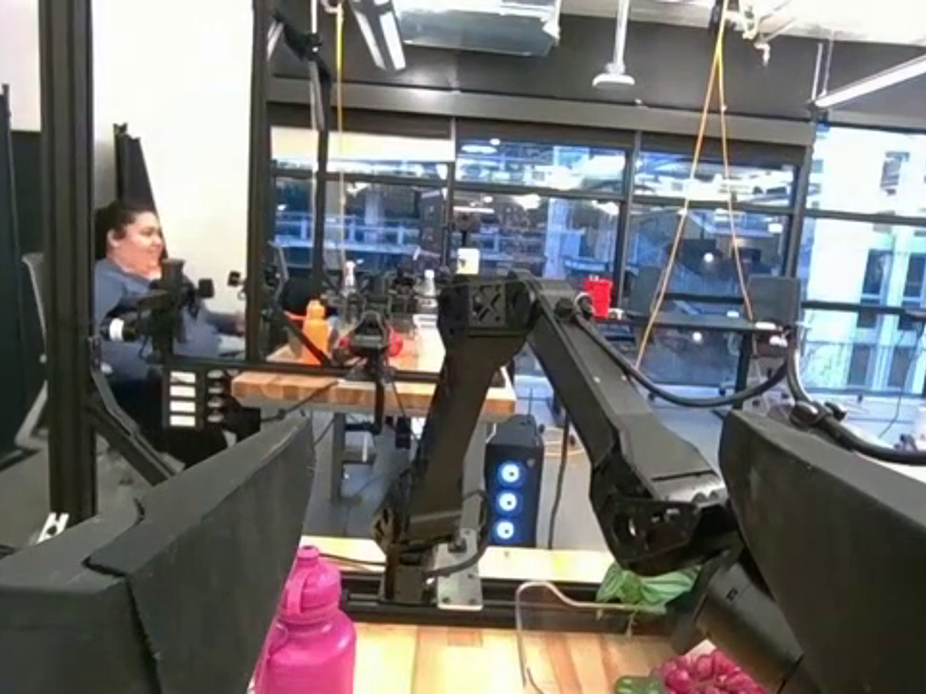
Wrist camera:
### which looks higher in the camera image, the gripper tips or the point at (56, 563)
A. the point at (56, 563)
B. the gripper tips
B. the gripper tips

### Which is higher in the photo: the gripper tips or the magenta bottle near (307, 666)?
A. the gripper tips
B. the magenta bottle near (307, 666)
A. the gripper tips

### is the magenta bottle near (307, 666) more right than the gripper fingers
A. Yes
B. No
B. No

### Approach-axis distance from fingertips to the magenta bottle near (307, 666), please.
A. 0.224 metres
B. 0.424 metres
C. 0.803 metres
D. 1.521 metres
A. 0.224 metres

